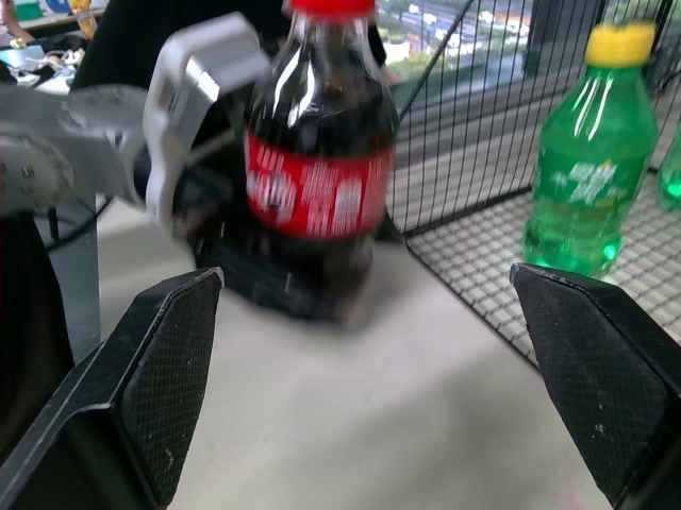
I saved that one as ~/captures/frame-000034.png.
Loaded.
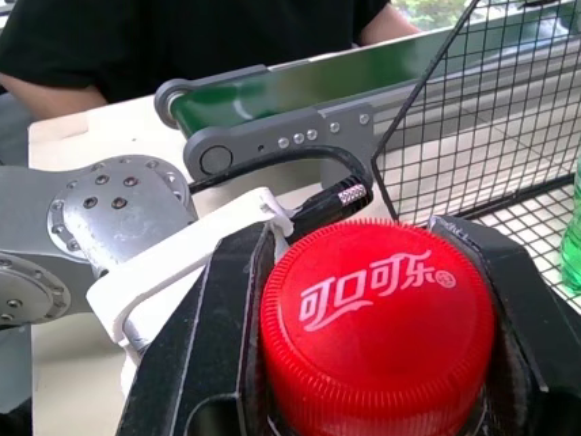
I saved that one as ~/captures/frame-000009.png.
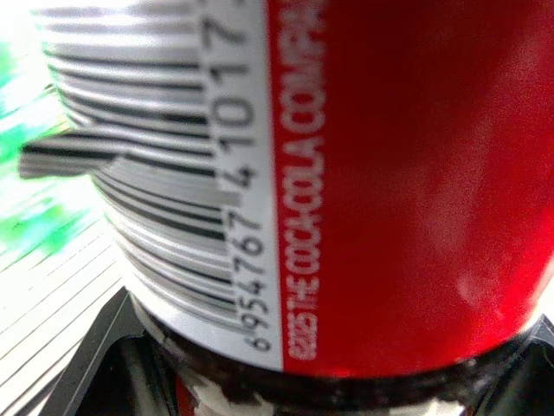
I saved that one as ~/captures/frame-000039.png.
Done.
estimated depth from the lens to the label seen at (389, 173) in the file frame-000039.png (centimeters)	3.8
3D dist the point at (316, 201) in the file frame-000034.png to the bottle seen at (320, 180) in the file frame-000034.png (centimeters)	0.9
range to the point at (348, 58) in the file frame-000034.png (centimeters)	16.3
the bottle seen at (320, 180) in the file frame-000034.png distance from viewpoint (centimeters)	17.4
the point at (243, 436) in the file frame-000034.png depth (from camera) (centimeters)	21.2
